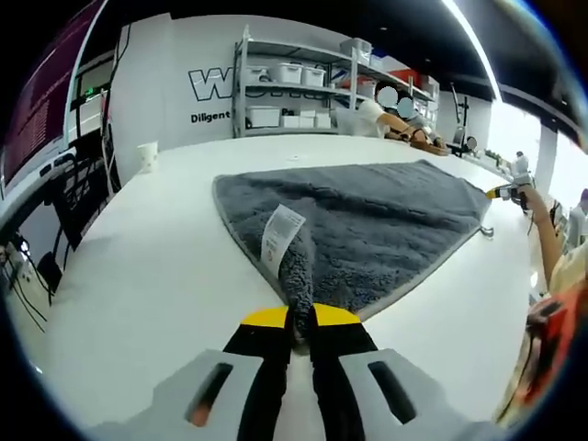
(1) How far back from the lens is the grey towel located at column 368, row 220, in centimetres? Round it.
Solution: 22cm
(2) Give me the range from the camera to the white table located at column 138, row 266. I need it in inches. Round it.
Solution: 6in
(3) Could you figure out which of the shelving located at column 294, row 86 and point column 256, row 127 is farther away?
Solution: point column 256, row 127
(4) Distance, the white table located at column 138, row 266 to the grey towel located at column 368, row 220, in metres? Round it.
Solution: 0.27m
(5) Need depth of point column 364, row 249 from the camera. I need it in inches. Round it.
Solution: 7in
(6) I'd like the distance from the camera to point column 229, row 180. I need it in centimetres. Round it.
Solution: 32cm
